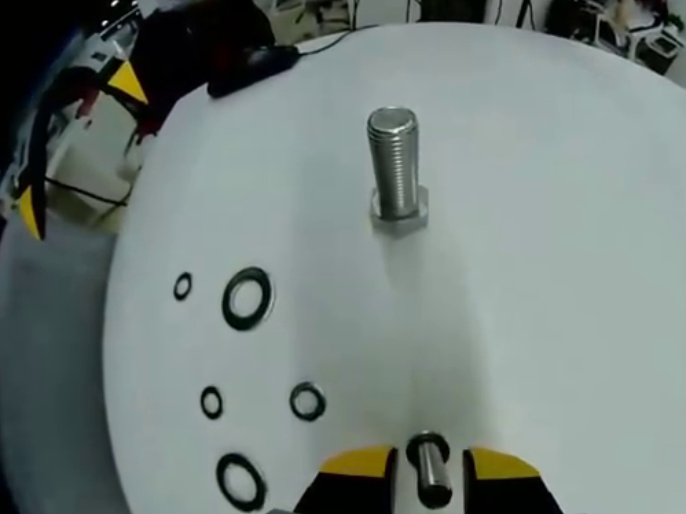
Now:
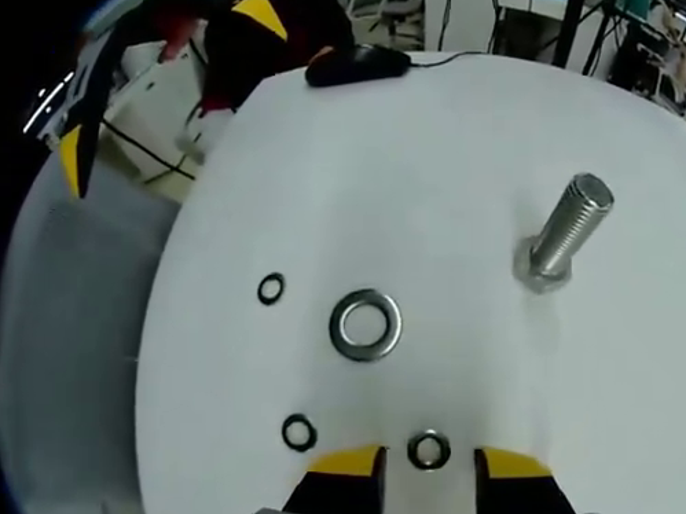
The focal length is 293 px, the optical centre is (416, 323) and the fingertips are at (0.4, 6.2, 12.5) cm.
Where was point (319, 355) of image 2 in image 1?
[220, 331]
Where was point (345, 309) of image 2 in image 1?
[233, 288]
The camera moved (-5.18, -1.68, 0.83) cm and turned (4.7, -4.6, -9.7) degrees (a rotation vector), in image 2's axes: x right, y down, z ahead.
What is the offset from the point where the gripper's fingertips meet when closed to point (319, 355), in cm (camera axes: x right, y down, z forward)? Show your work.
Same point in image 1: (220, 331)
Lens distortion: too large to triangulate
Estimated depth ≈ 13.6 cm
Right of the camera ≈ -4.7 cm
Down from the camera ≈ 1.5 cm
From the fingertips = (right, down, depth) − fingertips = (-4.7, 1.5, 13.6) − (0.4, 6.2, 12.5) = (-5.1, -4.7, 1.1) cm
Between the fingers? no
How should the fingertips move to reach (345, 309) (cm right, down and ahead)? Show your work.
Same point in image 1: (233, 288)
Lens distortion: too large to triangulate
Estimated depth ≈ 14.1 cm
Right of the camera = (x − centre x) × depth / focal length = (345 − 416) × 14.1 / 293 = -3.4 cm
Down from the camera = (y − centre y) × depth / focal length = (309 − 323) × 14.1 / 293 = -0.7 cm
From the fingertips = (right, down, depth) − fingertips = (-3.4, -0.7, 14.1) − (0.4, 6.2, 12.5) = (-3.8, -6.9, 1.6) cm
Between the fingers? no
